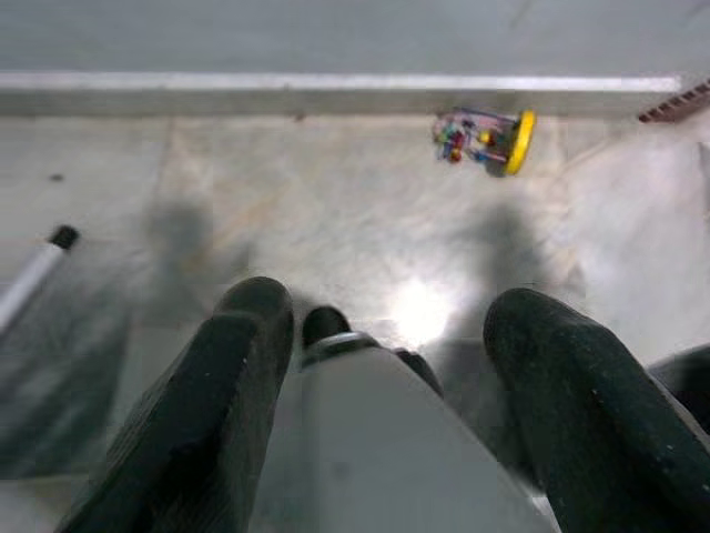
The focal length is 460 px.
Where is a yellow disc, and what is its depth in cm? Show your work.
Position in the image: (521, 143)
Opposite edges: (511, 173), (531, 110)
Apparent size = sqrt((531 - 511)**2 + (173 - 110)**2) = 66 px
True size ~ 8.5 cm
Distance = focal length * true size / apparent size = 460 * 8.5 / 66 = 59.2 cm
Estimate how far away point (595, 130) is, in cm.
69.0
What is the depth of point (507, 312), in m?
0.095
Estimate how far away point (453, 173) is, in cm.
67.1
